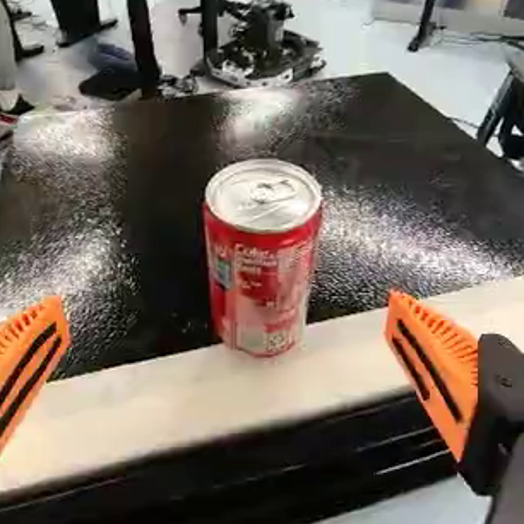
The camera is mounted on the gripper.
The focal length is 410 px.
(1) What's the grasp width for the red drink can? Report lengths in mm. Tell me briefly.
Solution: Close to 52 millimetres.
(2) how long is the red drink can
Report lengths in mm. Tell me briefly.
Solution: Probably 111 millimetres.
(3) distance camera the red drink can
Report lengths in mm. Tell me briefly.
Solution: Close to 183 millimetres.
